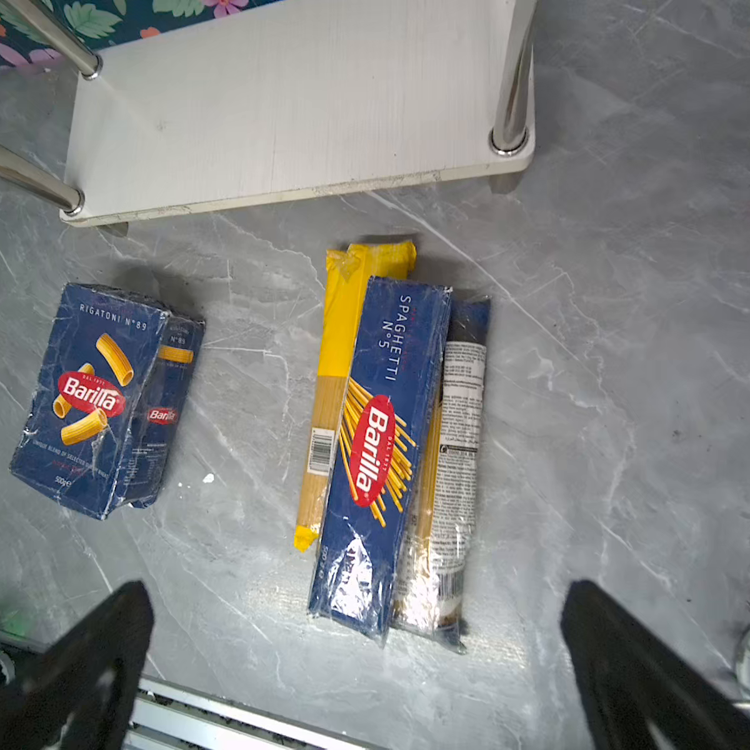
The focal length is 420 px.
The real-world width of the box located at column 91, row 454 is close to 16 cm.
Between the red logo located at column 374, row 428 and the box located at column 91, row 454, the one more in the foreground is the red logo.
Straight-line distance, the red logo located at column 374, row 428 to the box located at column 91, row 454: 30 cm.
